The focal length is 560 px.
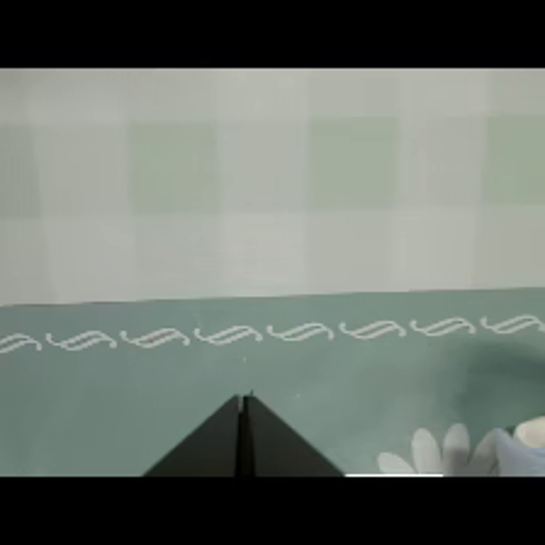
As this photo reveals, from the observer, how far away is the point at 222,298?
0.912 feet

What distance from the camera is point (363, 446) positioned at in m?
0.305

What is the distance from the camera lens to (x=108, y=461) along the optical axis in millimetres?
300

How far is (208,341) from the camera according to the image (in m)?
0.284

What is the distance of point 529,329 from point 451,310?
44mm

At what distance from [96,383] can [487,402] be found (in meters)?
0.210

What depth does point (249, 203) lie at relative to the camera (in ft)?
0.865

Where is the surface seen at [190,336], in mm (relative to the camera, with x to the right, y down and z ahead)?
(-23, 17, 283)

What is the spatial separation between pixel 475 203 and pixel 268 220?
0.334 ft

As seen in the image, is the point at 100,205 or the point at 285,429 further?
the point at 100,205

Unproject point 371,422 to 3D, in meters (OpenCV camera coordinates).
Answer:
(0.073, 0.065, 0.302)

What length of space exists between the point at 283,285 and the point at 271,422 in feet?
0.393

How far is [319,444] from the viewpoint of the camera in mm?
304

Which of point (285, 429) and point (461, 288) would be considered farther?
point (461, 288)

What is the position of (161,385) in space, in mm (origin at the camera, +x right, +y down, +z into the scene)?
(-39, 43, 290)

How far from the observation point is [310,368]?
0.959 ft

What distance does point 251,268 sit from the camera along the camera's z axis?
273mm

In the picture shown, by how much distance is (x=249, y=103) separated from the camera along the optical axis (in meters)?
0.252

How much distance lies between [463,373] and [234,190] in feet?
0.513

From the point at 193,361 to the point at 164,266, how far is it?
52mm
